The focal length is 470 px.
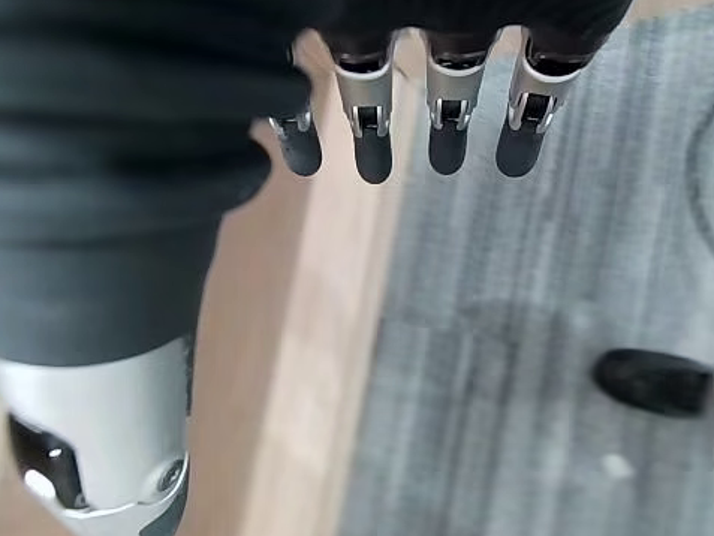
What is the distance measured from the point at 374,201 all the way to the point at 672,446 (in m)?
0.446

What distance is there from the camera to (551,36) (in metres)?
0.097

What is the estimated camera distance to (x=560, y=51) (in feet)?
0.370

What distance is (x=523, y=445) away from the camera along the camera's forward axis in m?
0.585

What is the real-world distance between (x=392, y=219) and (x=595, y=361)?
12.57 inches

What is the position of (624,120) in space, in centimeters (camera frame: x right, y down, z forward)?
(32.3, -17.8, 58.5)

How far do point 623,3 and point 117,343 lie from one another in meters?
0.101

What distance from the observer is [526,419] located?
1.926 feet

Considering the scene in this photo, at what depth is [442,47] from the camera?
129 millimetres

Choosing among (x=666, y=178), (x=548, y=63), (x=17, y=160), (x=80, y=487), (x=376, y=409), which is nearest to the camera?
(x=17, y=160)

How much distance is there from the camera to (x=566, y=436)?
0.566 m

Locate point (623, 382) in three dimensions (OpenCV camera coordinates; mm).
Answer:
(299, 129, 539)

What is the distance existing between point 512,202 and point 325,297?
278 mm

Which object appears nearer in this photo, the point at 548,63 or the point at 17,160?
the point at 17,160

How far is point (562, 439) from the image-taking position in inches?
22.37

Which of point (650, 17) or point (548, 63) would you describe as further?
point (650, 17)

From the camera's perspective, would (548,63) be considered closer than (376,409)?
Yes

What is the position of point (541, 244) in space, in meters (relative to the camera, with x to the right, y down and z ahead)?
(0.232, -0.030, 0.608)

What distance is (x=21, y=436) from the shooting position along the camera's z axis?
0.063 metres

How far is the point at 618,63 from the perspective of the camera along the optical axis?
0.596 meters

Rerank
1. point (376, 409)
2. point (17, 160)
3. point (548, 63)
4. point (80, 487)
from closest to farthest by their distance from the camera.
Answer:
point (17, 160) → point (80, 487) → point (548, 63) → point (376, 409)

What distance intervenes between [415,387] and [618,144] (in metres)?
0.398

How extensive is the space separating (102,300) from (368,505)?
2.250 ft
